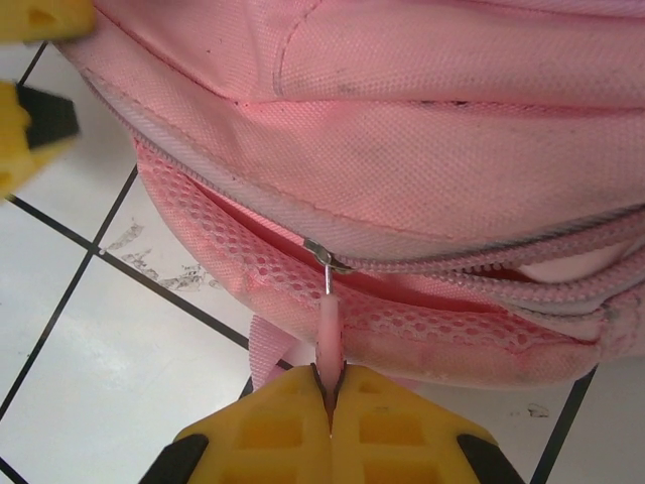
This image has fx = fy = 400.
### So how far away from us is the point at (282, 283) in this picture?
The range from the camera to the point at (282, 283) is 115 mm.

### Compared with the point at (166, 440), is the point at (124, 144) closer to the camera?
Nope.

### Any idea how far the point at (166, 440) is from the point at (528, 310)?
The direct distance between the point at (166, 440) and the point at (528, 310) works out to 142 mm.

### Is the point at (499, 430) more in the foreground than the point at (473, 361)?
Nope.

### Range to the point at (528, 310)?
The point at (528, 310) appears at a camera distance of 99 mm.

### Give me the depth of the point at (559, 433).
The point at (559, 433) has a depth from the camera of 125 mm.

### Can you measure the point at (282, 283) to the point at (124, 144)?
The Euclidean distance from the point at (282, 283) to the point at (124, 144) measures 130 mm.

